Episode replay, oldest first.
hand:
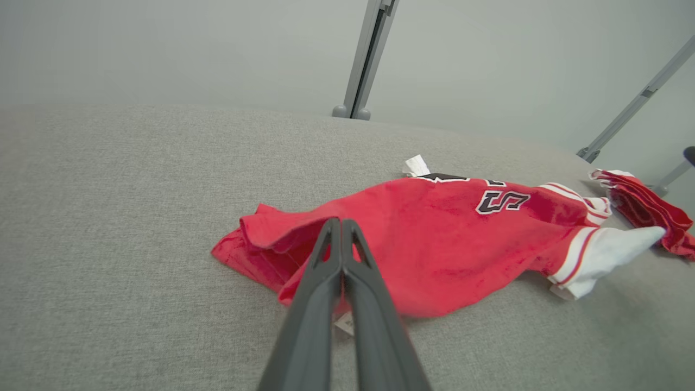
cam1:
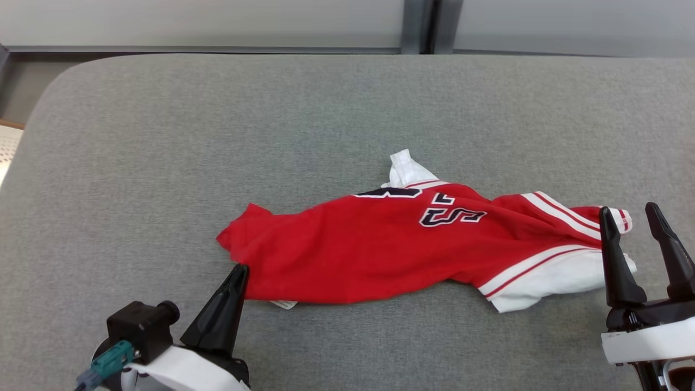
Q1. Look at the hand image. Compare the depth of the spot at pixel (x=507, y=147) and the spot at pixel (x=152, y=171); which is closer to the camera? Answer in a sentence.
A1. The spot at pixel (x=507, y=147) and the spot at pixel (x=152, y=171) differ in depth, and the closer of them is the spot at pixel (x=152, y=171).

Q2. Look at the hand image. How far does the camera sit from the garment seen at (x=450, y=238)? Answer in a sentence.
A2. Relative to the camera, the garment seen at (x=450, y=238) sits at a depth of 0.247 metres.

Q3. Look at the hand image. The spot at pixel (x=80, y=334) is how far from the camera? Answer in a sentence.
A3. Measured from the camera, the spot at pixel (x=80, y=334) is 0.160 metres away.

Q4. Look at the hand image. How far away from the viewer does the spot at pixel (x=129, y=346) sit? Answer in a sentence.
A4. The spot at pixel (x=129, y=346) is at a depth of 0.162 metres.

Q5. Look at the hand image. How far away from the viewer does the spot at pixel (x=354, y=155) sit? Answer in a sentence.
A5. Looking through the camera, the spot at pixel (x=354, y=155) is about 0.358 metres away.

